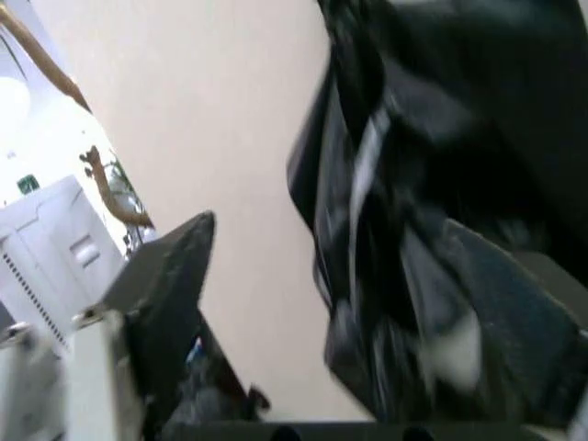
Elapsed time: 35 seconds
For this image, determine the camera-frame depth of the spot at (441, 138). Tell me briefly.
293 millimetres or so.

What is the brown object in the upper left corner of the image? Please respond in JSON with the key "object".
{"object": "branch"}

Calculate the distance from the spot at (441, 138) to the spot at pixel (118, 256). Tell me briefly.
1251 millimetres or so.

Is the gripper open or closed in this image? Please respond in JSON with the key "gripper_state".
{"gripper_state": "open"}

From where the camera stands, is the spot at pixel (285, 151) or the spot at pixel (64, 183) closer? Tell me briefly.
The spot at pixel (285, 151).

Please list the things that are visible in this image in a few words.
Black bag-like item, pale wall or panel, brown branches, white cabinet-like object, gripper fingers

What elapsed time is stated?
The stated elapsed time is 35 seconds.

